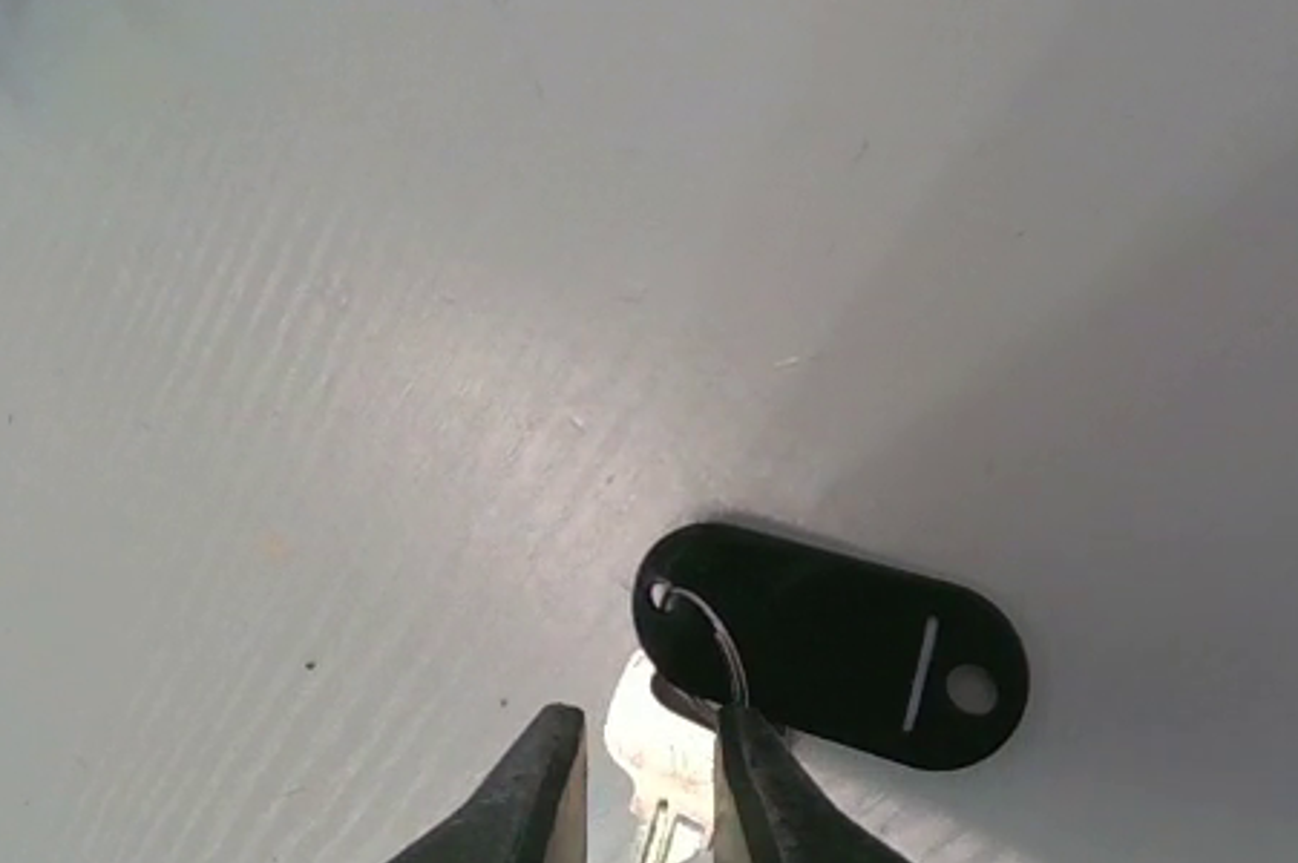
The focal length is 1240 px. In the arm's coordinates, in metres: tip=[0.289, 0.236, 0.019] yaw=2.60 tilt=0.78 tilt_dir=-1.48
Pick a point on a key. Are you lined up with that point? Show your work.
Key: pixel (663, 746)
Where the gripper would land, going straight down: (678, 708)
Gap right in the image: about -0.002 m
Gap up in the image: about -0.006 m
Image right, in the arm's axes = (cos(yaw), sin(yaw)) = (cos(2.60), sin(2.60)) = (-0.857, 0.516)
Image up, in the arm's axes = (-sin(yaw), cos(yaw)) = (-0.516, -0.857)
Move = gap right * image right + gap up * image up = -0.002 * (-0.857, 0.516) + (-0.006) * (-0.516, -0.857) = (0.005, 0.004) m
New position = tip + move = (0.289, 0.236) + (0.005, 0.004) = (0.294, 0.240) m
Length of the move = sqrt(0.005^2 + 0.004^2) = 0.006 m
Lined up (within 0.02 m)? 0.006 < 0.02, so yes
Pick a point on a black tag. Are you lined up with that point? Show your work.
Black tag: pixel (882, 657)
Where the gripper would land, going straight down: (678, 708)
Gap right in the image: about 0.027 m
Gap up in the image: about 0.012 m
Image right, in the arm's axes = (cos(yaw), sin(yaw)) = (cos(2.60), sin(2.60)) = (-0.857, 0.516)
Image up, in the arm's axes = (-sin(yaw), cos(yaw)) = (-0.516, -0.857)
Move = gap right * image right + gap up * image up = 0.027 * (-0.857, 0.516) + 0.012 * (-0.516, -0.857) = (-0.029, 0.004) m
New position = tip + move = (0.289, 0.236) + (-0.029, 0.004) = (0.260, 0.240) m
Length of the move = sqrt((-0.029)^2 + 0.004^2) = 0.029 m
Lined up (within 0.02 m)? 0.029 >= 0.02, so no
